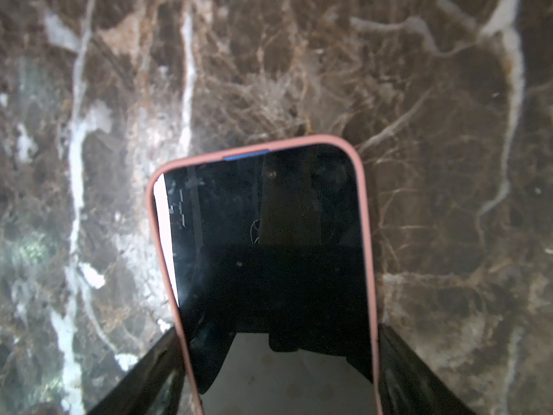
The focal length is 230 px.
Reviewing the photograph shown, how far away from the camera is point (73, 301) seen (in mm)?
102

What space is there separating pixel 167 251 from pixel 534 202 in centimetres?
14.1

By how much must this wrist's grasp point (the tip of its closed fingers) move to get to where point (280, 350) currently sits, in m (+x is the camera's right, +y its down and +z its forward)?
(0.001, 0.004, 0.000)

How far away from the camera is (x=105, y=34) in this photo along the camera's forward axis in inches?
3.28

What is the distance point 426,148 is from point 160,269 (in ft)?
0.367

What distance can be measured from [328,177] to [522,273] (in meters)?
0.085

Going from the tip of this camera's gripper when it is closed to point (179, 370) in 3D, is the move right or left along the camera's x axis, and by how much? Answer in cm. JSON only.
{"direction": "left", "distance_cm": 3.7}

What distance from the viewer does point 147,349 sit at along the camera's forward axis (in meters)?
0.104

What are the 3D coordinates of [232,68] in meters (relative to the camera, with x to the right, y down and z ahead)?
(-0.016, -0.046, 0.083)

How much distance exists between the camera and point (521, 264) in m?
0.088

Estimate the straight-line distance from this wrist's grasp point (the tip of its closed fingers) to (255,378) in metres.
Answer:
0.019

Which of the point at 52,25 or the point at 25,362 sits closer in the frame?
the point at 52,25

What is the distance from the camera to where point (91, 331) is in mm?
104

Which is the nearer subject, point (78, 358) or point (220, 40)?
point (220, 40)

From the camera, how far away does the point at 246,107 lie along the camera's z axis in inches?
3.33

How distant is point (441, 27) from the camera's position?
76 mm

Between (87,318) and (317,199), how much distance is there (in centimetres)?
11.0

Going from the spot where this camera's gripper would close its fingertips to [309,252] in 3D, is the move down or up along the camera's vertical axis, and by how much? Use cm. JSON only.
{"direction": "up", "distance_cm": 3.4}

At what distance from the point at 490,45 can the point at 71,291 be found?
7.21 inches

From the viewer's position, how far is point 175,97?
0.085 meters

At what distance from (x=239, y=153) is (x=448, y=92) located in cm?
7.7

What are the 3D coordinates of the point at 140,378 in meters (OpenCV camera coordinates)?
(-0.039, 0.046, 0.068)

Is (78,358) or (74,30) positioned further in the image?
(78,358)

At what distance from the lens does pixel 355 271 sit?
0.089m

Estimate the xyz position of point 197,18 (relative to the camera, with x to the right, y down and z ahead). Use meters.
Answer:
(-0.027, -0.061, 0.081)
